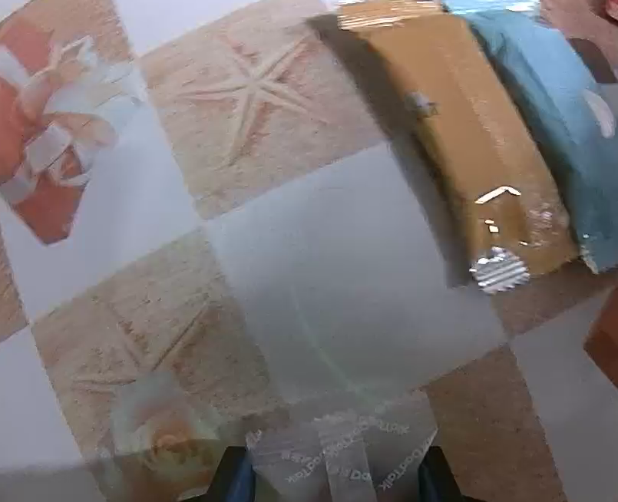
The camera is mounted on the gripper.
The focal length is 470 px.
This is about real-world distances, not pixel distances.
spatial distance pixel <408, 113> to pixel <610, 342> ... 9.1cm.
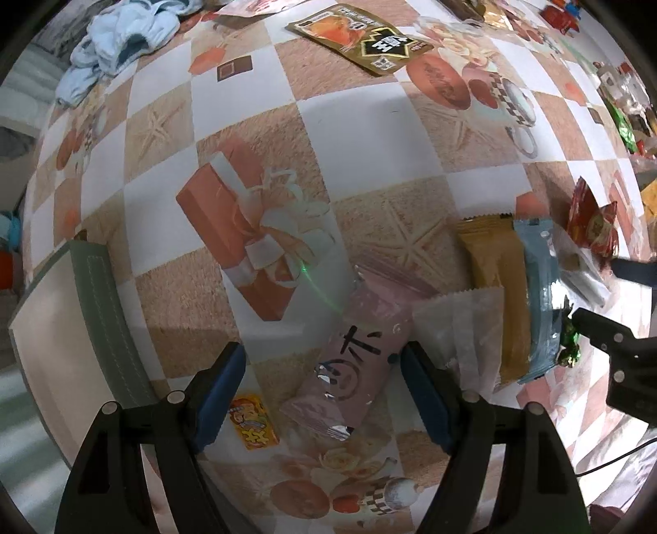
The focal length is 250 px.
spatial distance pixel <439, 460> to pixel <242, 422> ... 12.8cm.
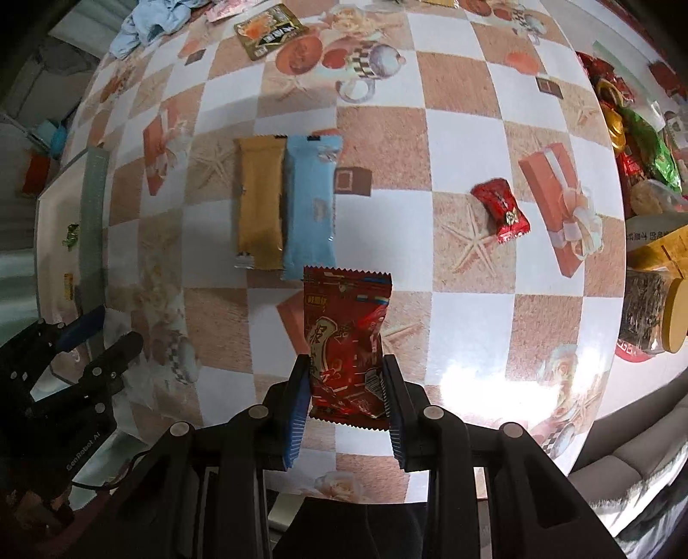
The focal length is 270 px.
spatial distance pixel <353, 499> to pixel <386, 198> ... 28.0cm.
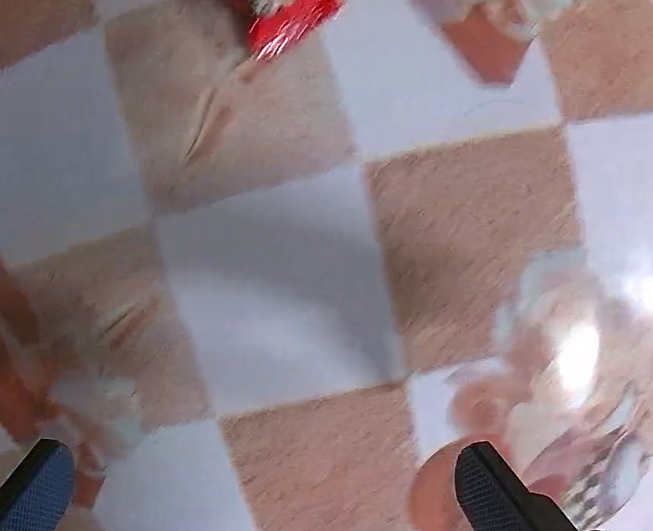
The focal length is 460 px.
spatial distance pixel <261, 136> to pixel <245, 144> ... 0.6cm.
